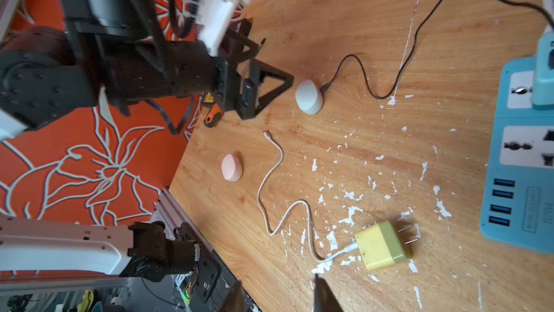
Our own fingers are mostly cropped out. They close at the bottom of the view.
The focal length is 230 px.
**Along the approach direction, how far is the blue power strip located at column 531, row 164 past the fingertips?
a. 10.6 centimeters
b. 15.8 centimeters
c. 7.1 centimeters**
a. 10.6 centimeters

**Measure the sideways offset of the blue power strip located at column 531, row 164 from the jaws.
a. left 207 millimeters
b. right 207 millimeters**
b. right 207 millimeters

